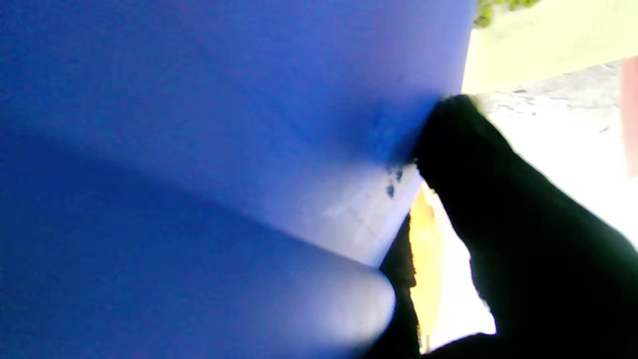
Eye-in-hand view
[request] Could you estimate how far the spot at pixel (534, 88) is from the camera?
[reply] Approx. 26.6 centimeters
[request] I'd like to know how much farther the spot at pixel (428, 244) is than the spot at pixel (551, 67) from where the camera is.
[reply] Approx. 43.2 centimeters
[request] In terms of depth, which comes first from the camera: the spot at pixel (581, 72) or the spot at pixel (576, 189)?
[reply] The spot at pixel (581, 72)
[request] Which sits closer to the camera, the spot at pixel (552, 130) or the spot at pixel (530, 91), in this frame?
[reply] The spot at pixel (530, 91)
